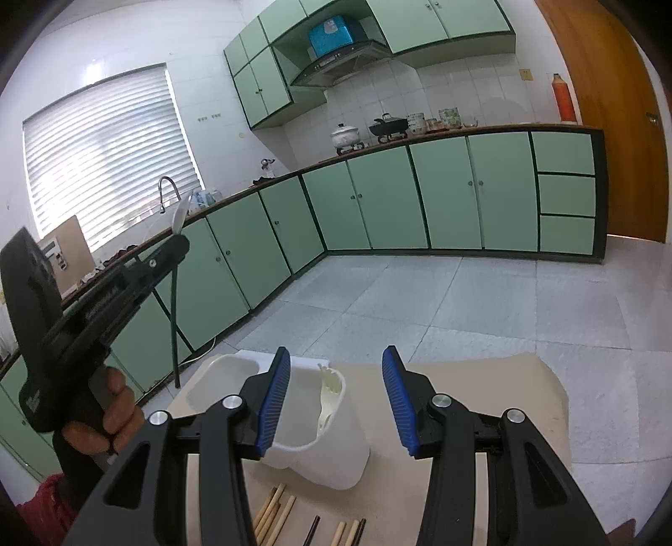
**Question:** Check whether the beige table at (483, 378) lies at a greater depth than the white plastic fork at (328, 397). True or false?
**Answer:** True.

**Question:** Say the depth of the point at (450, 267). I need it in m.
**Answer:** The depth is 1.412m.

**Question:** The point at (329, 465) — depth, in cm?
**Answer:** Depth: 15.4cm.

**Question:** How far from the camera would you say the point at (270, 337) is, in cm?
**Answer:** About 138.0cm from the camera.

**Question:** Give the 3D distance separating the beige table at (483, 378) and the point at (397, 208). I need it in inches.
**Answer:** It's about 58.1in.

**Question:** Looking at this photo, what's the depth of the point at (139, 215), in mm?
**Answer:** Approximately 1419mm.

